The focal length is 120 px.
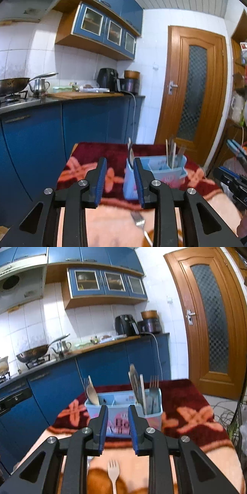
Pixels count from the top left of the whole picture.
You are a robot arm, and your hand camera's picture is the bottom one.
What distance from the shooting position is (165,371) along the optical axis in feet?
5.014

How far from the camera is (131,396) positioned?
30.4cm

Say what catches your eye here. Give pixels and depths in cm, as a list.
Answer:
- blanket-covered table (189,405): 34.0 cm
- pale fork (114,473): 17.2 cm
- light blue utensil caddy (124,418): 25.6 cm
- wooden spoon (92,393): 31.1 cm

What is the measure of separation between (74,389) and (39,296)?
1090 mm

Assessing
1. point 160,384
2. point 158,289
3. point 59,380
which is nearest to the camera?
point 160,384

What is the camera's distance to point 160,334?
134.1cm

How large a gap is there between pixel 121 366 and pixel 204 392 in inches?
44.04

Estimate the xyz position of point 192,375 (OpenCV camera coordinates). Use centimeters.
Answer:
(88.3, 5.4, 129.1)

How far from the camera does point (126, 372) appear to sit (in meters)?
1.083

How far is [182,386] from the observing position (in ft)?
1.514

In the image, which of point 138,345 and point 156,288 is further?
point 156,288

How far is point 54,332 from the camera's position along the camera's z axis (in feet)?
3.476

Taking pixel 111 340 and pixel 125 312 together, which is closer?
pixel 111 340

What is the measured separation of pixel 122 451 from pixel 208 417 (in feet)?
0.894

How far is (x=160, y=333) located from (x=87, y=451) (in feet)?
5.160

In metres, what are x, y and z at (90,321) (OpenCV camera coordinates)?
(-0.392, -0.607, 1.303)

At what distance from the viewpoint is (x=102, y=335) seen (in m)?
1.419

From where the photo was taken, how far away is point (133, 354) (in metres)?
1.114
